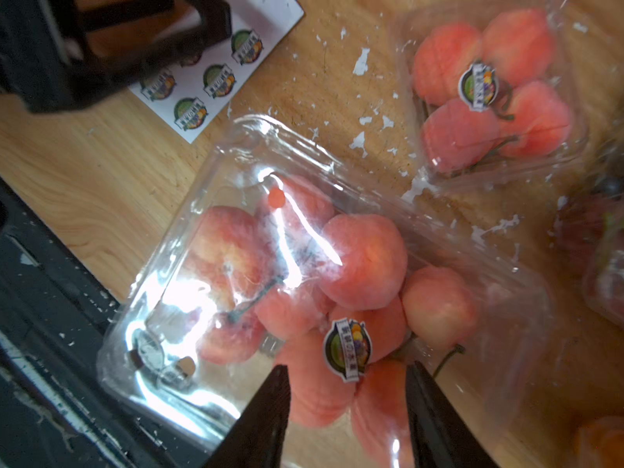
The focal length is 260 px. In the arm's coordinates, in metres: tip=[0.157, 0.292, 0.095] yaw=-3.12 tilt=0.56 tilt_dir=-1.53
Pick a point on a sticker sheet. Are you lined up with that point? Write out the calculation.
Sticker sheet: at (192, 88)
Where the gripper would land: (351, 359)
Offset right in the image: about -0.116 m
Offset up in the image: about 0.151 m
Image right, in the arm's axes = (cos(yaw), sin(yaw)) = (cos(-3.12), sin(-3.12)) = (-1.000, -0.022)
Image up, in the arm's axes = (-sin(yaw), cos(yaw)) = (0.022, -1.000)
Move = offset right * image right + offset up * image up = -0.116 * (-1.000, -0.022) + 0.151 * (0.022, -1.000) = (0.119, -0.148) m
New position = tip + move = (0.157, 0.292) + (0.119, -0.148) = (0.276, 0.144) m
Distance to move = sqrt(0.119^2 + (-0.148)^2) = 0.190 m
Lined up (within 0.02 m)? 0.190 >= 0.02, so no
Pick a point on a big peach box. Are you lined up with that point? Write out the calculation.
Big peach box: at (288, 256)
Where the gripper would land: (351, 359)
Offset right in the image: about -0.028 m
Offset up in the image: about 0.041 m
Image right, in the arm's axes = (cos(yaw), sin(yaw)) = (cos(-3.12), sin(-3.12)) = (-1.000, -0.022)
Image up, in the arm's axes = (-sin(yaw), cos(yaw)) = (0.022, -1.000)
Move = offset right * image right + offset up * image up = -0.028 * (-1.000, -0.022) + 0.041 * (0.022, -1.000) = (0.029, -0.040) m
New position = tip + move = (0.157, 0.292) + (0.029, -0.040) = (0.186, 0.252) m
Distance to move = sqrt(0.029^2 + (-0.040)^2) = 0.049 m
Lined up (within 0.02 m)? 0.049 >= 0.02, so no
